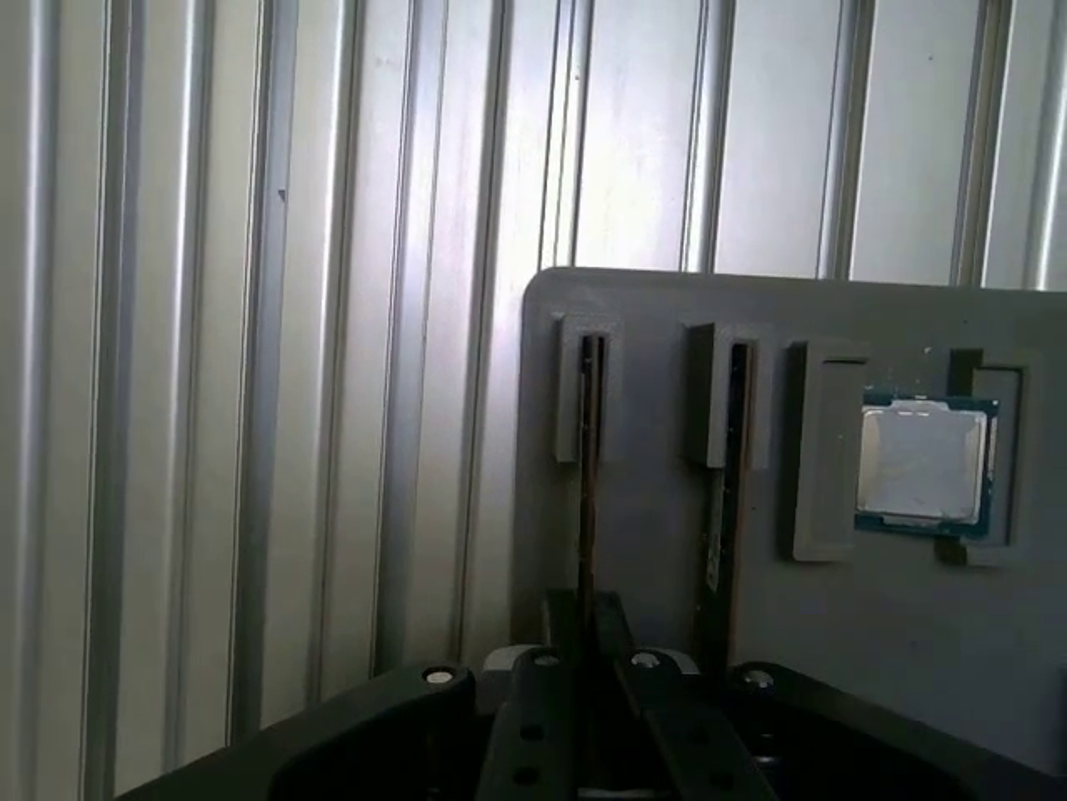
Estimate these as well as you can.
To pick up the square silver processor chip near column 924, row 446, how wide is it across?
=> 3.2 cm
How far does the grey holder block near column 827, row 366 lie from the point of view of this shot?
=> 17.1 cm
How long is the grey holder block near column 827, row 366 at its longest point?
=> 5.8 cm
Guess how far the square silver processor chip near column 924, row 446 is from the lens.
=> 17.1 cm
